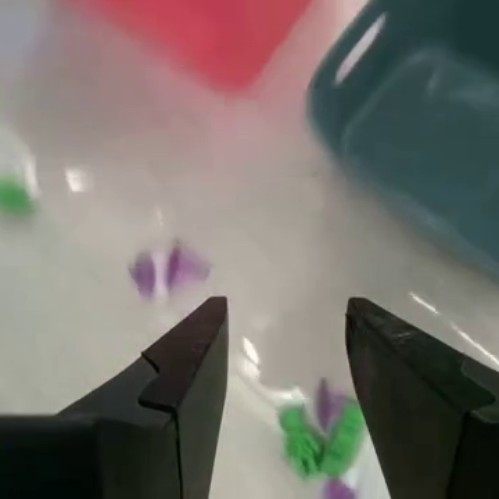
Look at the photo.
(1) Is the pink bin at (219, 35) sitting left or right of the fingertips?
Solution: Looks like left.
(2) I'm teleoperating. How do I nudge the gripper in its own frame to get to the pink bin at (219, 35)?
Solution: Shift 33 mm to the left, 80 mm up and 202 mm forward.
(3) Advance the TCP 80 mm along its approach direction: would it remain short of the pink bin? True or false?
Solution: True.
